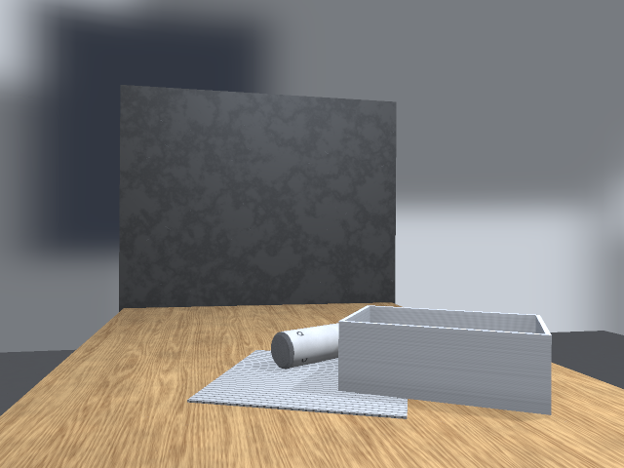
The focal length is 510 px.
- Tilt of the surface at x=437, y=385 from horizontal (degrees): 90
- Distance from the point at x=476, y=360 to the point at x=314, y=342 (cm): 25
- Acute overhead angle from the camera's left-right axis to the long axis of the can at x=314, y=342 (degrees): 41
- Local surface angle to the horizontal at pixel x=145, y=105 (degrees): 90
